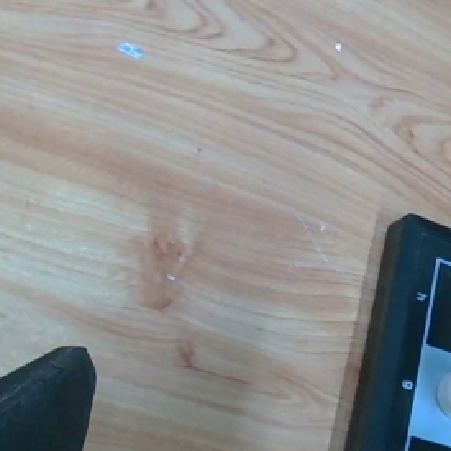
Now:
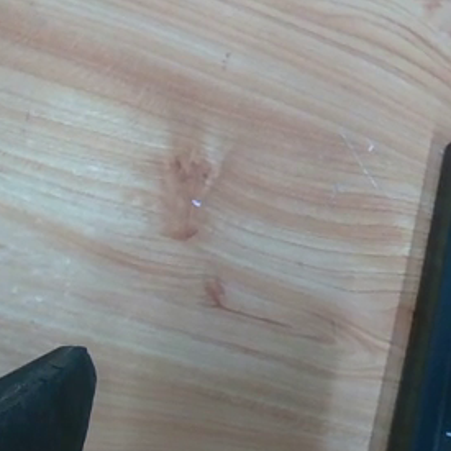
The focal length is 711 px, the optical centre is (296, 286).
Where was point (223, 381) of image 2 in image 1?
[193, 432]
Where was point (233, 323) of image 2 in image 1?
[202, 382]
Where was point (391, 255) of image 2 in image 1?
[340, 321]
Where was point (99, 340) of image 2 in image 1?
hidden
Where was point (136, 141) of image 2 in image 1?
[120, 225]
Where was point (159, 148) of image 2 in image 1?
[140, 230]
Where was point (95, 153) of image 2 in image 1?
[85, 235]
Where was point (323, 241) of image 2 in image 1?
[281, 310]
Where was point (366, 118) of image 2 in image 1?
[319, 203]
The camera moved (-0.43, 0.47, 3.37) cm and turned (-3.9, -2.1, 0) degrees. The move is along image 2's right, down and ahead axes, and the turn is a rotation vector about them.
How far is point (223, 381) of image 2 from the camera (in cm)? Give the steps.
In image 1: (193, 432)
Lens distortion: small
Corrected for the turn = (193, 432) rotated by (3.9, 2.1, 0) degrees = (221, 382)
Shift in x = 221 - 223 = -2 px, too small to triangulate
Depth by eye: about 19.5 cm
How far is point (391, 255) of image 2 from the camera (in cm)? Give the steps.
In image 1: (340, 321)
Lens distortion: small
Corrected for the turn = (340, 321) rotated by (3.9, 2.1, 0) degrees = (366, 273)
Shift in x = 366 - 391 = -25 px
Pixels from centre = 366 - 296 = 70 px
Depth = (focal length * move right - pixels from centre * move ahead) / shift = (711 * (-0.43) - 70 * 3.37) / (-25) = (-305.73 - 235.9) / (-25) = -541.63 / (-25) = 21.7 cm
